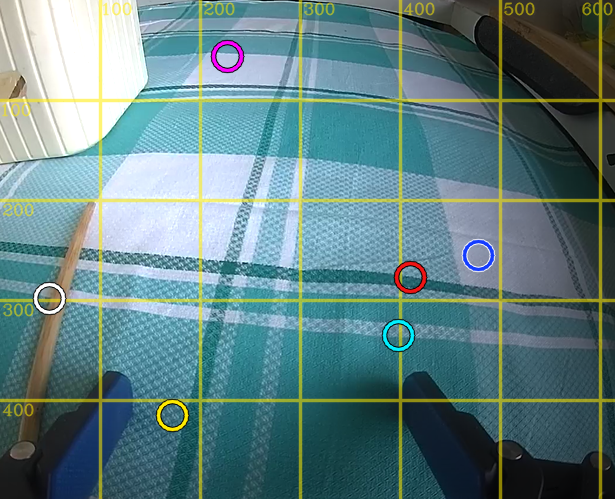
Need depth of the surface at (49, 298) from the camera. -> 4.8 inches.
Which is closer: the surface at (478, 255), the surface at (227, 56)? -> The surface at (478, 255).
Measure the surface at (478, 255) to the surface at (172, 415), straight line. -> 5.7 inches.
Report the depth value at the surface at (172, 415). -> 4.0 inches.
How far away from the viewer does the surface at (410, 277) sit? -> 5.8 inches.
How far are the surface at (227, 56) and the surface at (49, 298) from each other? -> 10.7 inches.
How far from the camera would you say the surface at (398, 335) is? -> 5.1 inches.
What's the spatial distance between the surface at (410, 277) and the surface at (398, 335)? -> 1.1 inches.
